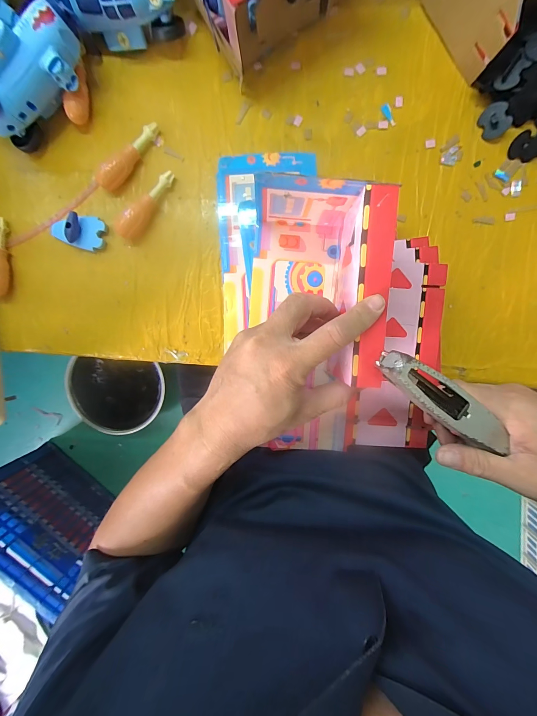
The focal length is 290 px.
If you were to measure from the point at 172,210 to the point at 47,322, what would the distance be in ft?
0.721

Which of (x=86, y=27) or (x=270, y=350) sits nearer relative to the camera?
(x=270, y=350)

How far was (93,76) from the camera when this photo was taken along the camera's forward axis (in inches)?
13.64

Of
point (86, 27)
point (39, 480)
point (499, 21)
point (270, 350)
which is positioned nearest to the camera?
point (270, 350)

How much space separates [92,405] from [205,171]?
0.974 m

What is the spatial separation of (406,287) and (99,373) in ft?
3.550

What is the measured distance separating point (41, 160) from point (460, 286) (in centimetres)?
53.7

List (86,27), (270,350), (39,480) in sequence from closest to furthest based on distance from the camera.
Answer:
(270,350), (86,27), (39,480)

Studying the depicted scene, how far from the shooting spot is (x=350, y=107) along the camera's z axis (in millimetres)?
340

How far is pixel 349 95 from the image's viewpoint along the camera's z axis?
1.112 feet

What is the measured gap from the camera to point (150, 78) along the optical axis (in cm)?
34.7

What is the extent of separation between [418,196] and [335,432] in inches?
11.70

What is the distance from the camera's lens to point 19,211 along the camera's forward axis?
1.190 ft

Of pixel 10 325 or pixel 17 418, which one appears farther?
pixel 17 418

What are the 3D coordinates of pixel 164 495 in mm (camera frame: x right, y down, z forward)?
(-95, 125, 262)

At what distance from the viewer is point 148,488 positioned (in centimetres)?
27.3

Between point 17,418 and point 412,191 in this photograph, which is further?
point 17,418

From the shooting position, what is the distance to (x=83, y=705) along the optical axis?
0.543 feet

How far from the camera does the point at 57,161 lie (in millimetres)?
355

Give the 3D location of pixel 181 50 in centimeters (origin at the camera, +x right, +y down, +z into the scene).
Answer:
(-10.2, -36.1, 33.9)

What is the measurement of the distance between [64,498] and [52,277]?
3.167ft

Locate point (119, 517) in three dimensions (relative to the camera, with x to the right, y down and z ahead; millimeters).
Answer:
(-150, 160, 290)

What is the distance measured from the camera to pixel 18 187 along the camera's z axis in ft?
1.176
